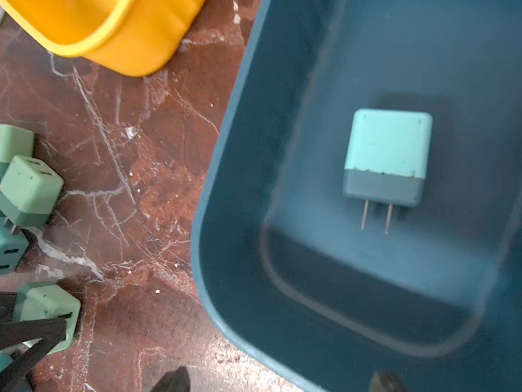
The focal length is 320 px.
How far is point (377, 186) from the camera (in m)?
0.17
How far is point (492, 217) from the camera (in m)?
0.17
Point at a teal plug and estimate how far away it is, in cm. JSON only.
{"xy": [386, 166], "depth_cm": 16.7}
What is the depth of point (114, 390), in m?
0.26
